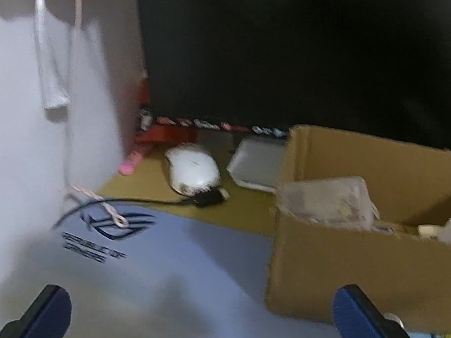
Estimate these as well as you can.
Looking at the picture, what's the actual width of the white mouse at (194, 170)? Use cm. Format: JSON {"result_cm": 6.2}
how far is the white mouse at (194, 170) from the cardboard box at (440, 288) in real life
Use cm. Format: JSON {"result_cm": 30.8}
